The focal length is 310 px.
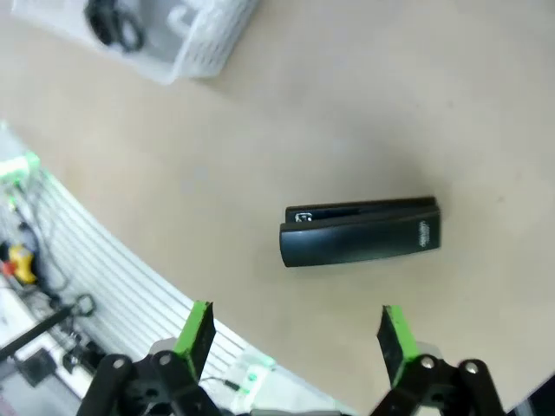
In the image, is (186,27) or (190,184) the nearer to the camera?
(186,27)

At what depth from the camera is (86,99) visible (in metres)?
0.290

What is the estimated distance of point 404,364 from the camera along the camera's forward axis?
0.105 meters

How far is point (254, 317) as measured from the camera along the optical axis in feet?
0.984

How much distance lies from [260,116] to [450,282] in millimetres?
207

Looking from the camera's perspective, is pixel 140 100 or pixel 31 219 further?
pixel 31 219

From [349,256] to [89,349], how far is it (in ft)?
2.590

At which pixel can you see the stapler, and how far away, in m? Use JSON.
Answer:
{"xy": [360, 232], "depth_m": 0.198}

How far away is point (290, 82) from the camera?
0.225 meters

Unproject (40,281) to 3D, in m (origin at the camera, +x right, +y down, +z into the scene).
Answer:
(-0.631, 0.176, 0.649)

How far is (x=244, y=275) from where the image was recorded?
0.288 metres

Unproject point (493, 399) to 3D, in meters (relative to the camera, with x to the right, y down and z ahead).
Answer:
(0.072, 0.061, 0.073)

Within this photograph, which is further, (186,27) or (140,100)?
(140,100)

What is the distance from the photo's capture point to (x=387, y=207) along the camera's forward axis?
0.224 m

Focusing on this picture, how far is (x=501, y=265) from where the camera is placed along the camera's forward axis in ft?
0.694

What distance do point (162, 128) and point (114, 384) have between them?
0.236 m

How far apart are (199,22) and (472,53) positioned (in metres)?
0.190

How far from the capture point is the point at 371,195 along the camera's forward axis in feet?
0.757
